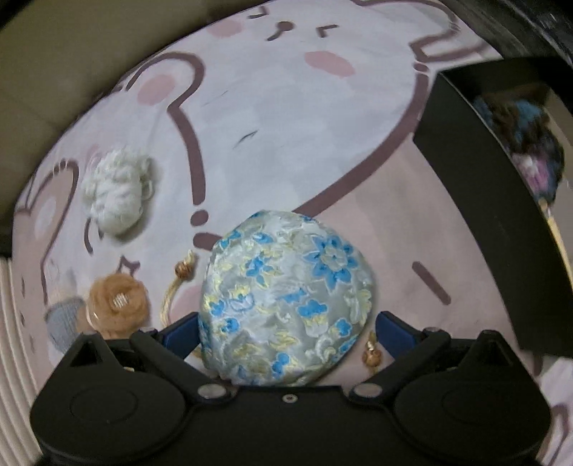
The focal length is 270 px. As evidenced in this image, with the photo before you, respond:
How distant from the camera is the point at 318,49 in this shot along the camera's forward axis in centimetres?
24.6

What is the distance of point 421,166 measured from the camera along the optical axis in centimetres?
18.5

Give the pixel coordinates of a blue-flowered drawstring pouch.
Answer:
(287,305)

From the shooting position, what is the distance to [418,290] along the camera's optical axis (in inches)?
6.40

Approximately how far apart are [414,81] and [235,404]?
29.8 cm

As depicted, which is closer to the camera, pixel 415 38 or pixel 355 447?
pixel 355 447

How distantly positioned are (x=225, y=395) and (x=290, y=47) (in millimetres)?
345

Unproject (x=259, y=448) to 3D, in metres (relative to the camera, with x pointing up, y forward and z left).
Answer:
(-0.037, 0.039, 0.006)

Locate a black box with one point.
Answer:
(476,201)

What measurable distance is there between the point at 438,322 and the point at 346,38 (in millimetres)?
322

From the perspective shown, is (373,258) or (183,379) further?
(373,258)

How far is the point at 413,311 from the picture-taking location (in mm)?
159

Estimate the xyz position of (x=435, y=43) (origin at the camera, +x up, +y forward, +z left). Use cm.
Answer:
(26.3, 22.2, -18.3)

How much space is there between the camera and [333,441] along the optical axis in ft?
0.134

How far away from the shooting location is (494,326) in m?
0.144

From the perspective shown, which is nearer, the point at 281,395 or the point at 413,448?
the point at 413,448

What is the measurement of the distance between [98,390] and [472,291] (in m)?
0.207

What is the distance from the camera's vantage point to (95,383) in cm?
4.8

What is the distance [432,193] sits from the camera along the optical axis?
0.178 meters
